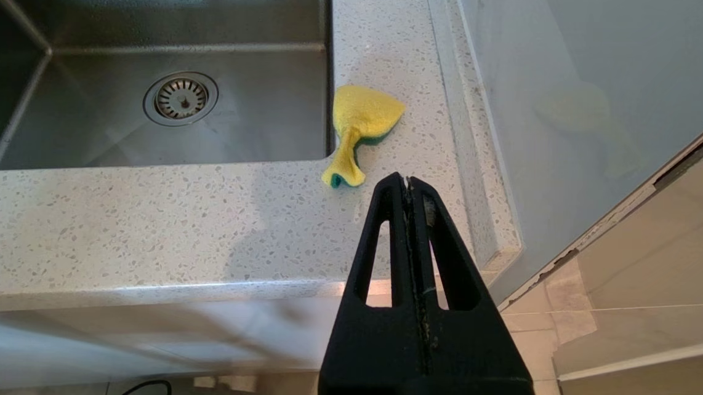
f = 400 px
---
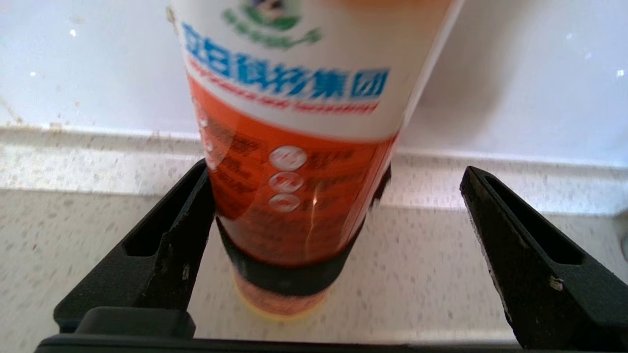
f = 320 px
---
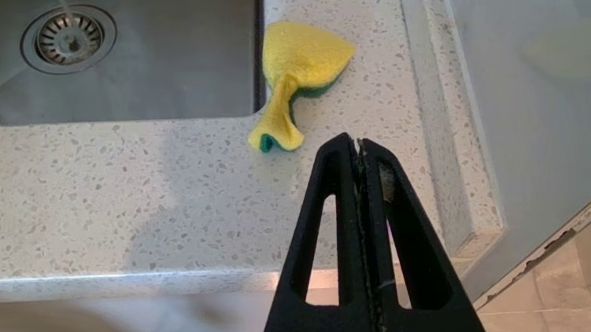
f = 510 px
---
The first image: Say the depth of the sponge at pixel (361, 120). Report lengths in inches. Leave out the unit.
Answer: 11.5
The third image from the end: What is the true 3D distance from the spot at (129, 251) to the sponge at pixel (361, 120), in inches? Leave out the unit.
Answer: 7.0
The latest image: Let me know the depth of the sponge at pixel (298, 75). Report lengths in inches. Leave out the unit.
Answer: 11.5
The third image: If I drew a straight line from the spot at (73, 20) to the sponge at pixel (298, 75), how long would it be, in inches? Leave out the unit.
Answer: 18.4
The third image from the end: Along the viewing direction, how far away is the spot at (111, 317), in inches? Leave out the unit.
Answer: 11.7
